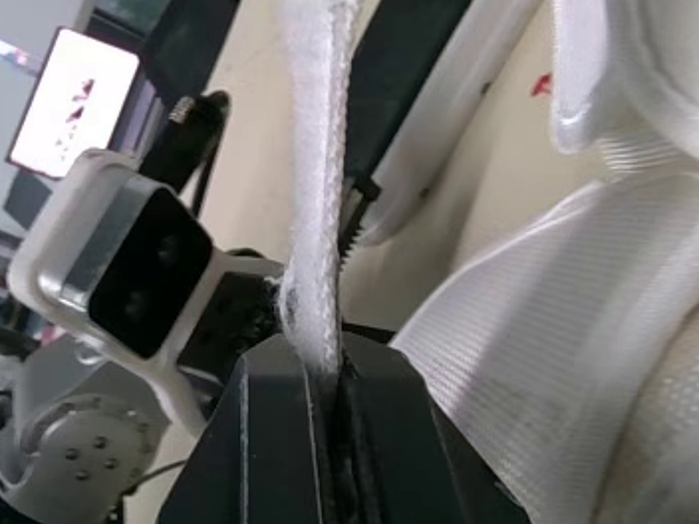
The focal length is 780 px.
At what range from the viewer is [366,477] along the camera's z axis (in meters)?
0.07

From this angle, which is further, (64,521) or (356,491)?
(64,521)

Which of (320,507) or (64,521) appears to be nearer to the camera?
(320,507)

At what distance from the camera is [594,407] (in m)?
0.11

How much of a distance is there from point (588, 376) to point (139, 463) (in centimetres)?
23.1

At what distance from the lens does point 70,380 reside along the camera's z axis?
0.28 meters

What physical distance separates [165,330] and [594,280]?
0.14m

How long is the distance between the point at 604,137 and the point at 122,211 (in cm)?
11.8

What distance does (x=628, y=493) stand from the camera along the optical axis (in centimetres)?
10.7

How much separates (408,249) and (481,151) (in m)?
0.05

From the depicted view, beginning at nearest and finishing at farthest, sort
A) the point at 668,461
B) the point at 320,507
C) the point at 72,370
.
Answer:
1. the point at 320,507
2. the point at 668,461
3. the point at 72,370

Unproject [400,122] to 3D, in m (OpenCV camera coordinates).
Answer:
(0.019, -0.054, 0.307)

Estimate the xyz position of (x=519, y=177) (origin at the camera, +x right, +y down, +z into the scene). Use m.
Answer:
(0.055, -0.027, 0.264)

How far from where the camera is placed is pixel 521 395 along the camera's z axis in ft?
0.42

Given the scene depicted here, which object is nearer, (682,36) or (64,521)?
(682,36)

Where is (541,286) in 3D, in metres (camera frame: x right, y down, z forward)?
(0.033, 0.005, 0.141)

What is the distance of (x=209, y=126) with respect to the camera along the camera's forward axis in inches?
9.17

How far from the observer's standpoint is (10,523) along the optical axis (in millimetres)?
293

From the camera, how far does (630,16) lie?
0.421ft

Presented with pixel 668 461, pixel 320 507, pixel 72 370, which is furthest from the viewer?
pixel 72 370

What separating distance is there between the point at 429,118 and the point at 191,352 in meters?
0.14

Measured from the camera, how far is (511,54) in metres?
0.30

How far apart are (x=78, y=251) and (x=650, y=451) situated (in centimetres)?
14.6
